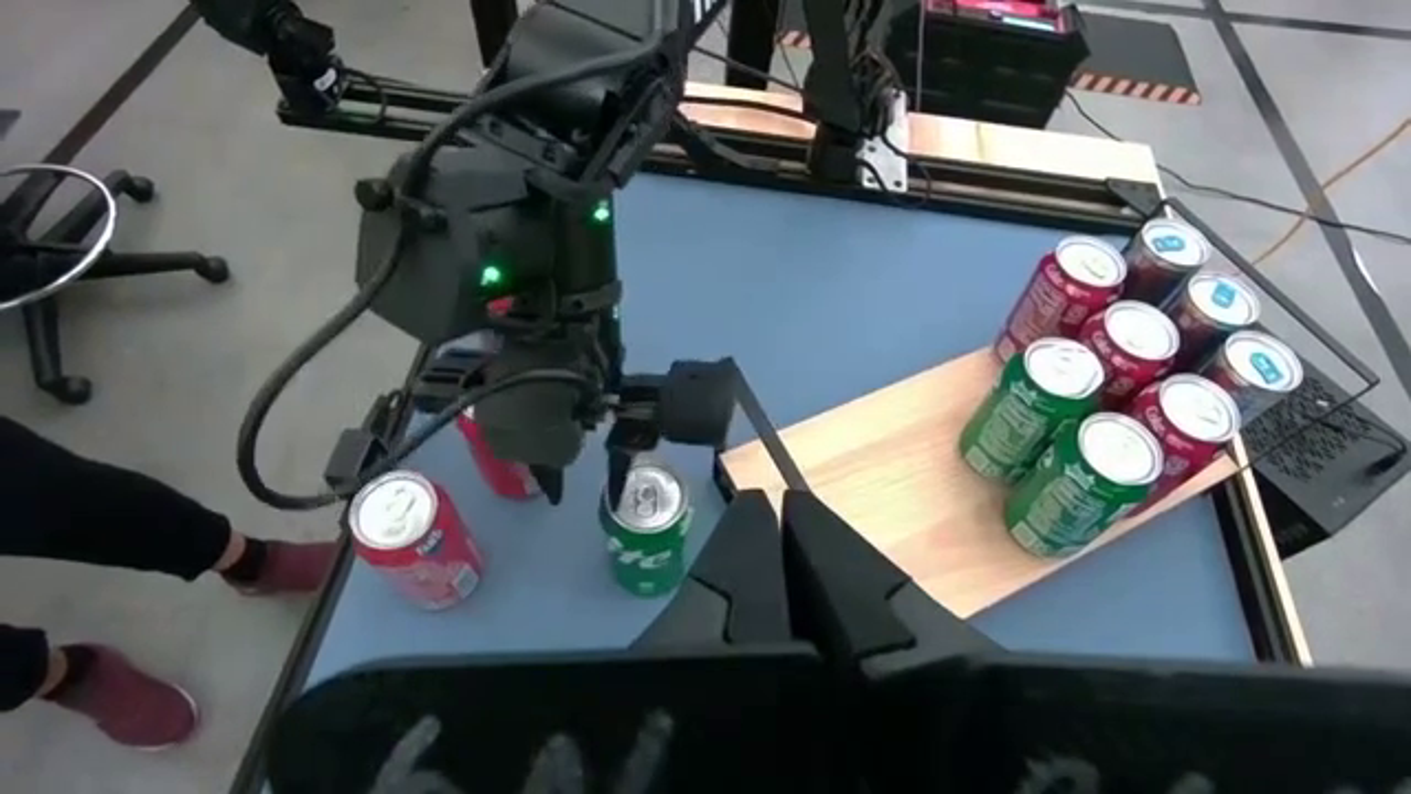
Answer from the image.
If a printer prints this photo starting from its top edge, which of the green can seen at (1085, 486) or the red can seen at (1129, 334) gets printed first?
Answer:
the red can
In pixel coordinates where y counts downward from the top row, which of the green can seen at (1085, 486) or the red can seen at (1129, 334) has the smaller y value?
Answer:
the red can
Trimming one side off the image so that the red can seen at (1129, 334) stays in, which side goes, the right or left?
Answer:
left
